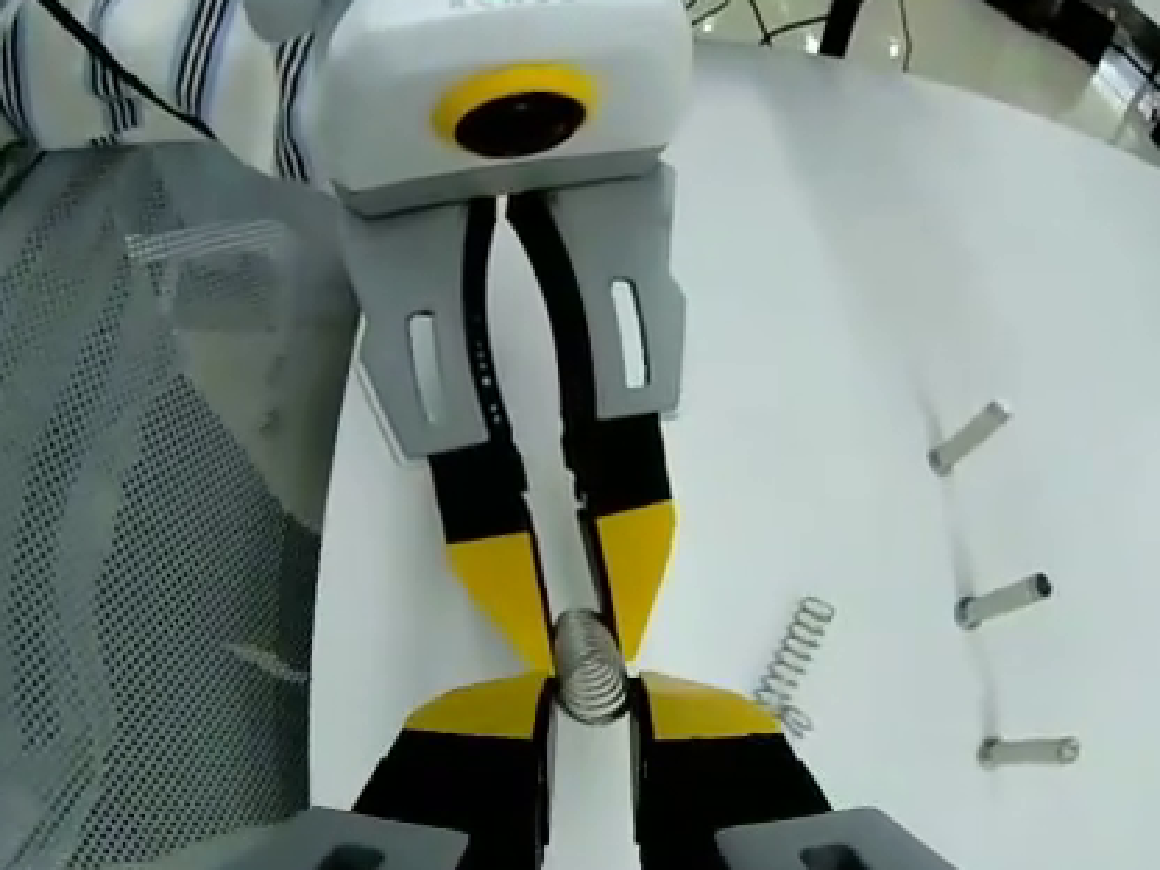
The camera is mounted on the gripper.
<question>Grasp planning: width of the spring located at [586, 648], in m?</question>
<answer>I'd say 0.015 m.</answer>
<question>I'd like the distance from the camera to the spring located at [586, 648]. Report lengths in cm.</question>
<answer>12.8 cm.</answer>
